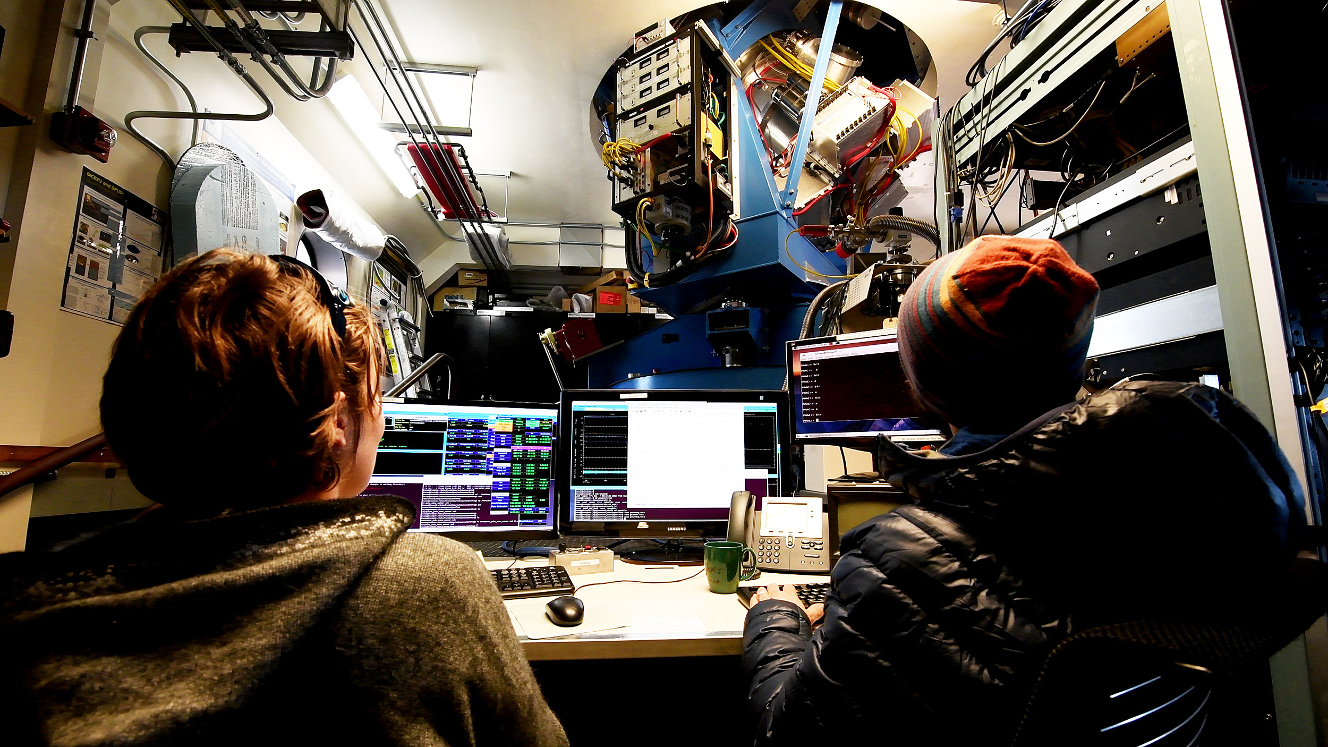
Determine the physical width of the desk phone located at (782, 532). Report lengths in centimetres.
Probably around 25.0 cm.
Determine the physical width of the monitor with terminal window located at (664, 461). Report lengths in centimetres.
Probably around 56.4 cm.
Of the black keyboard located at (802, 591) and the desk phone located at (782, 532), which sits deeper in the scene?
The desk phone sits farther back.
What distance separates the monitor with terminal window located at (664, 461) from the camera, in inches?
It's about 69.4 in away.
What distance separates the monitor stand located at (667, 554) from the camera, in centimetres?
175.1 cm.
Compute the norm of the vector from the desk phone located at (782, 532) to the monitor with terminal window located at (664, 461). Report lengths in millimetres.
roughly 350 mm
